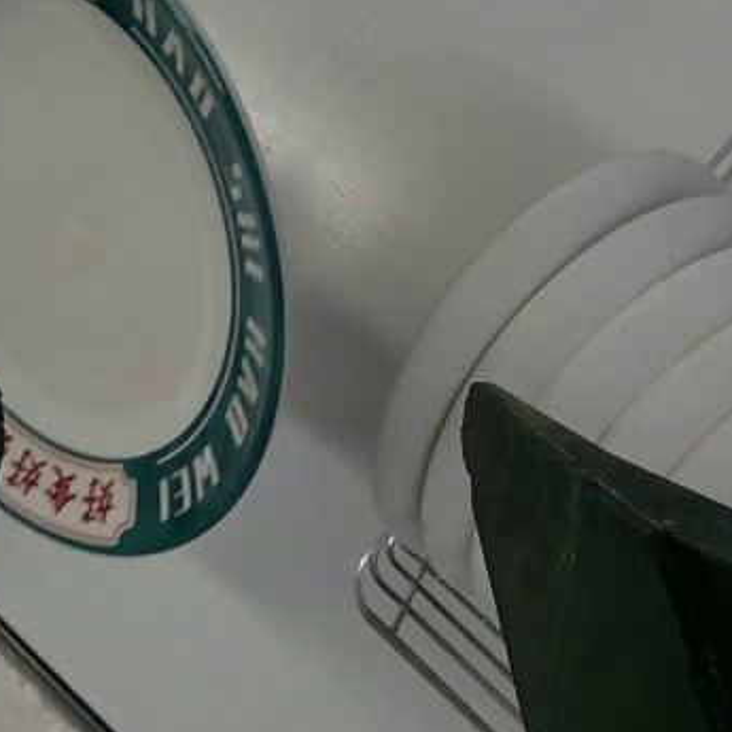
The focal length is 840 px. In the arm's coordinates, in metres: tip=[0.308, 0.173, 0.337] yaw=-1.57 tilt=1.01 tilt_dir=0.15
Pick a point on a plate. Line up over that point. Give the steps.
Plate: pixel (41, 181)
Spot straight below the gripper: (281, 397)
Gap right in the image ≈ -0.083 m
Gap up in the image ≈ 0.064 m
Image right, in the arm's axes = (cos(yaw), sin(yaw)) = (cos(-1.57), sin(-1.57)) = (0.001, -1.000)
Image up, in the arm's axes = (-sin(yaw), cos(yaw)) = (1.000, 0.001)
Move = gap right · image right + gap up · image up = -0.083 · (0.001, -1.000) + 0.064 · (1.000, 0.001) = (0.064, 0.083) m
Goal = tip + move = (0.308, 0.173) + (0.064, 0.083) = (0.372, 0.256) m
Length of the move = √(0.064² + 0.083²) = 0.105 m
Lined up before the move (within 0.02 m)? 0.105 ≥ 0.02, so no
